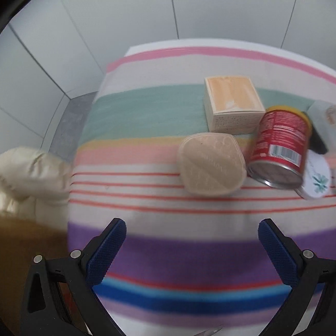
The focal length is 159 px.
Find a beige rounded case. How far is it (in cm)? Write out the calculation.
Location: (210, 165)
Edges: (179, 171), (243, 157)
Size in the image = √((243 − 179)² + (171 − 157)²) = 66 px
Real size ≈ 6.6 cm
Distance = focal length × real size / size in the image = 159 × 6.6 / 66 = 15.9 cm
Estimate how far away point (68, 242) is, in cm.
14.1
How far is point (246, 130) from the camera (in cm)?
15.2
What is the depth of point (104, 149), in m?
0.167
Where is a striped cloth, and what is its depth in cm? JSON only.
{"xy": [167, 121], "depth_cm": 17.1}
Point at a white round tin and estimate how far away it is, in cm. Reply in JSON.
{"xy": [316, 178], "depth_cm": 13.0}
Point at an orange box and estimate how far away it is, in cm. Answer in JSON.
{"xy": [232, 103], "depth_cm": 12.3}
